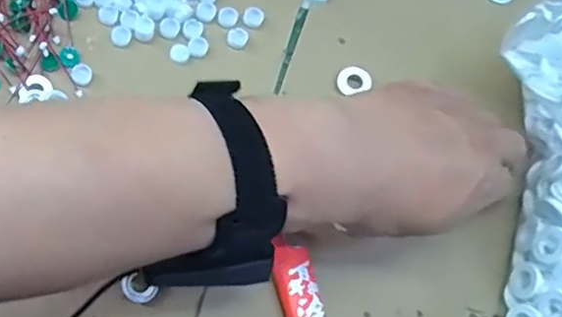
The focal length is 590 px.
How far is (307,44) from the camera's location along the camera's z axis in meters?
0.46

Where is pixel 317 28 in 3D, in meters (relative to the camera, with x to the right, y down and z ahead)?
(0.023, -0.095, 0.464)

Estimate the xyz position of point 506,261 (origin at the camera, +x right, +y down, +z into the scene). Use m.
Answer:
(0.139, 0.068, 0.425)

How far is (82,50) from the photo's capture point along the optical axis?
1.329ft

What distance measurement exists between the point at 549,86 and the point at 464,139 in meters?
0.10

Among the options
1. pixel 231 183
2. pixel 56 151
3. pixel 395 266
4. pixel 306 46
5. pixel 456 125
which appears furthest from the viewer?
pixel 306 46

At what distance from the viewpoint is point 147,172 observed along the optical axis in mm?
224

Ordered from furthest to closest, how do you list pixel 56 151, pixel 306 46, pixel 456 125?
pixel 306 46 > pixel 456 125 > pixel 56 151

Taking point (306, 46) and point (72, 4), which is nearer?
point (72, 4)

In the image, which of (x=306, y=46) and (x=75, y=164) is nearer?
(x=75, y=164)

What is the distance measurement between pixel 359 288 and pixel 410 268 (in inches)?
1.46

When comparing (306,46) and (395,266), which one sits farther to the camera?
(306,46)

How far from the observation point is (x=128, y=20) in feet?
1.38

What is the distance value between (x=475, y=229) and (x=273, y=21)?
0.20m

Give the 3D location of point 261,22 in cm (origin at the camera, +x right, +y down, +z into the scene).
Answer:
(-1.7, -9.9, 45.0)

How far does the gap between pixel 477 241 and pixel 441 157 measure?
0.360 ft

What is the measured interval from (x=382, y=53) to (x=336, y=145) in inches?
7.73

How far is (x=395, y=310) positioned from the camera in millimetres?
396

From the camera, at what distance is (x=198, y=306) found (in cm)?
36.0

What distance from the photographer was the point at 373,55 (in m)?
0.47

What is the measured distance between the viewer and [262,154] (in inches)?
10.47

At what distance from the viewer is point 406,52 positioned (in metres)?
0.47

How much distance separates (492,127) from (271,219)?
17.0cm
